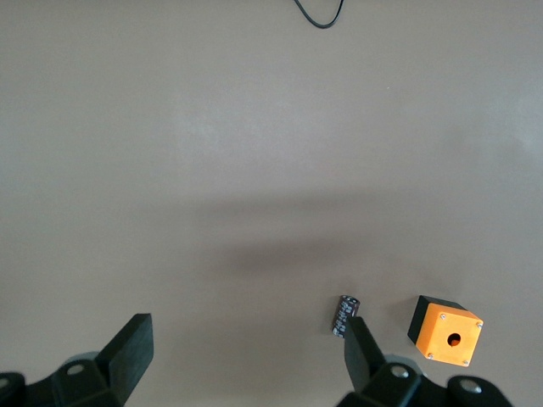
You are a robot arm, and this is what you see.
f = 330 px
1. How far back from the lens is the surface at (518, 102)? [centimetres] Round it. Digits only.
51
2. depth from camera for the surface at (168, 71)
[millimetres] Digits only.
480
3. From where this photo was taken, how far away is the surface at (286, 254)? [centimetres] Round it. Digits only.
53
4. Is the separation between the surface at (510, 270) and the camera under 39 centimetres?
no
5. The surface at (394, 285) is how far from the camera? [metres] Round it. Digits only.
0.54
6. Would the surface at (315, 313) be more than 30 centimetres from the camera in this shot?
yes
